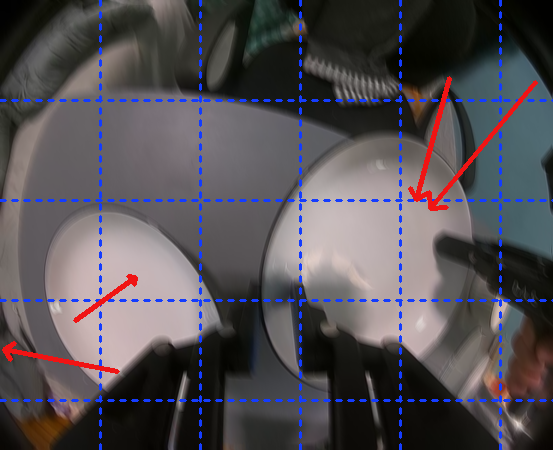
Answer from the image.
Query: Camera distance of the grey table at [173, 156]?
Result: approx. 14.6 cm
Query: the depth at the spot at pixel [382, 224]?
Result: approx. 13.7 cm
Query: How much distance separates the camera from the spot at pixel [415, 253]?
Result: approx. 14.5 cm
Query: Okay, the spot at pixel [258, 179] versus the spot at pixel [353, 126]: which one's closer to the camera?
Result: the spot at pixel [258, 179]
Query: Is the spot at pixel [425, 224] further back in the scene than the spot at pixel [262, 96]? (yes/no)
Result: no
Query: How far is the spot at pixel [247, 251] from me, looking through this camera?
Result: approx. 15.9 cm
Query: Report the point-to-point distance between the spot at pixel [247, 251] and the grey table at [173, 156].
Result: approx. 9.6 cm
